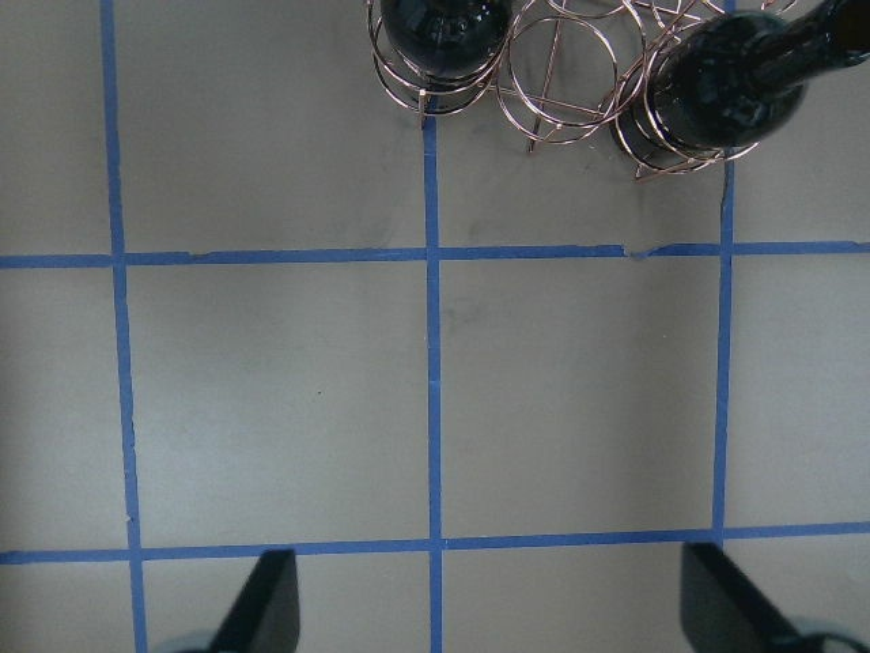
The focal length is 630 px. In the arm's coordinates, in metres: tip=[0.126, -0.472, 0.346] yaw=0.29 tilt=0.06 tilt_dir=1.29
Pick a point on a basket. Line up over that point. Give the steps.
Basket: at (558, 80)
Spot straight below the gripper: (439, 382)
Gap right in the picture ≈ 0.096 m
Gap up in the picture ≈ 0.233 m
Picture right, in the arm's axes = (cos(yaw), sin(yaw)) = (cos(0.29), sin(0.29)) = (0.958, 0.286)
Picture up, in the arm's axes = (-sin(yaw), cos(yaw)) = (-0.286, 0.958)
Move = gap right × picture right + gap up × picture up = 0.096 × (0.958, 0.286) + 0.233 × (-0.286, 0.958) = (0.025, 0.251) m
Goal = tip + move = (0.126, -0.472) + (0.025, 0.251) = (0.151, -0.221) m
Length of the move = √(0.025² + 0.251²) = 0.252 m
Lined up before moving (within 0.02 m)? 0.252 ≥ 0.02, so no
